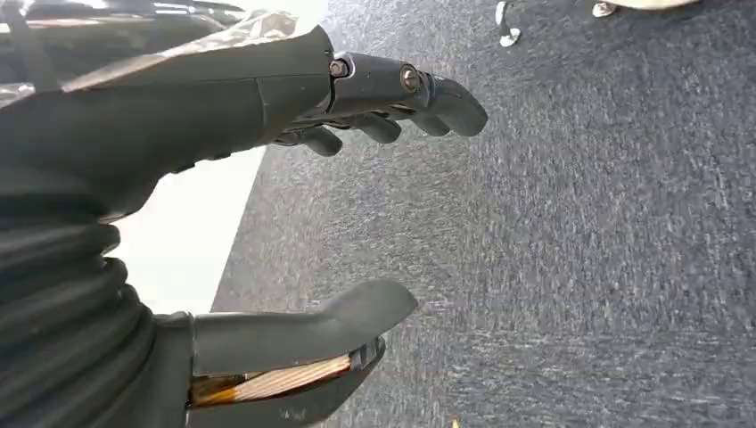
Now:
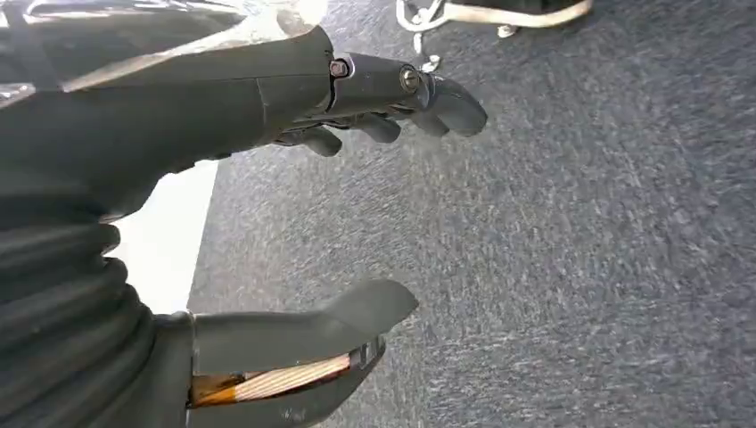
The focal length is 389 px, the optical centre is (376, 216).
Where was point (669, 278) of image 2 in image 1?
[740, 317]
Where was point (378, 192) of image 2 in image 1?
[431, 166]
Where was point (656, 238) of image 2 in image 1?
[734, 270]
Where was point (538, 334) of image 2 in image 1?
[575, 345]
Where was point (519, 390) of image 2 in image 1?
[543, 396]
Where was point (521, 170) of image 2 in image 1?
[589, 168]
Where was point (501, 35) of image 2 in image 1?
[595, 14]
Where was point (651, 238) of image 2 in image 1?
[727, 268]
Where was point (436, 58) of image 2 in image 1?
[516, 32]
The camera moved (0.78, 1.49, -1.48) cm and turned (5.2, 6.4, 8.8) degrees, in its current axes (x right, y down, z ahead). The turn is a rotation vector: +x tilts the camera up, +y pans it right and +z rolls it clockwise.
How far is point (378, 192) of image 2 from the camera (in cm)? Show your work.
Same point in image 1: (431, 166)
Lens distortion: small
With the camera's turn undone = (431, 166) rotated by (-5.2, -6.4, -8.8) degrees = (382, 197)
Disparity in y = 197 - 192 = 5 px, too small to triangulate
Depth by eye ≈ 87.5 cm
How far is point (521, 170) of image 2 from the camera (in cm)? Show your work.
Same point in image 1: (589, 168)
Lens distortion: small
With the camera's turn undone = (589, 168) rotated by (-5.2, -6.4, -8.8) degrees = (527, 178)
Disparity in y = 178 - 170 = 8 px, too small to triangulate
Depth by eye ≈ 66.9 cm
